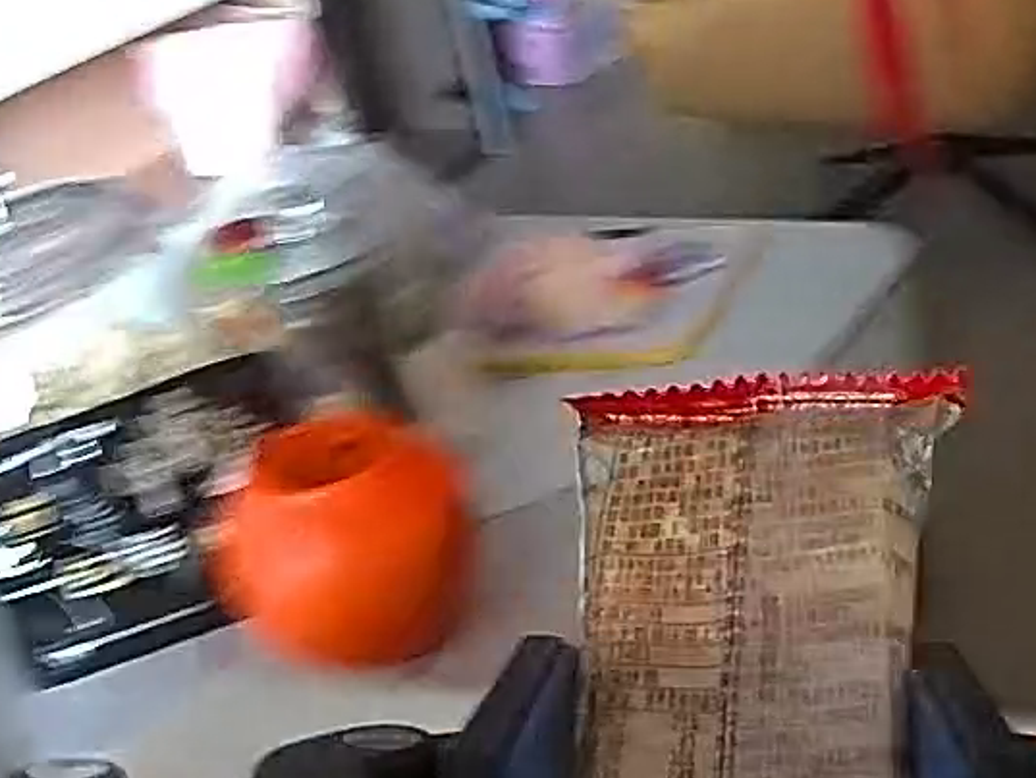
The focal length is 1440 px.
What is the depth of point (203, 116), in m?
2.364
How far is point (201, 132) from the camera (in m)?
2.370
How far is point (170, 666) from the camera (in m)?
0.850
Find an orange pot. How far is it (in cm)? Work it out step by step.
Location: (342, 535)
Opposite edges: (223, 520), (469, 556)
Span in pixels = √((469 − 223)² + (556 − 520)²) = 249 px
True span ≈ 14.5 cm
Depth = focal length × true span / span in pixels = 1440 × 14.5 / 249 = 83.9 cm
